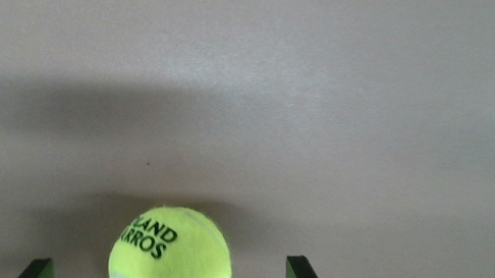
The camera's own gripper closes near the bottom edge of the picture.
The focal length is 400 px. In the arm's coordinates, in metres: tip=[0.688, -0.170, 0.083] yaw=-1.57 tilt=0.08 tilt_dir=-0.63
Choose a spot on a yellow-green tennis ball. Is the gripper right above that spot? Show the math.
Yellow-green tennis ball: pixel (170, 258)
Going straight down, the gripper lands at: (171, 241)
Offset right in the picture ≈ -0.001 m
Offset up in the picture ≈ -0.007 m
Picture right, in the arm's axes = (cos(yaw), sin(yaw)) = (cos(-1.57), sin(-1.57)) = (0.001, -1.000)
Picture up, in the arm's axes = (-sin(yaw), cos(yaw)) = (1.000, 0.001)
Move = offset right × picture right + offset up × picture up = -0.001 × (0.001, -1.000) + (-0.007) × (1.000, 0.001) = (-0.007, 0.001) m
New position = tip + move = (0.688, -0.170) + (-0.007, 0.001) = (0.681, -0.169) m
Length of the move = √((-0.007)² + 0.001²) = 0.007 m
Lined up (within 0.02 m)? 0.007 < 0.02, so yes
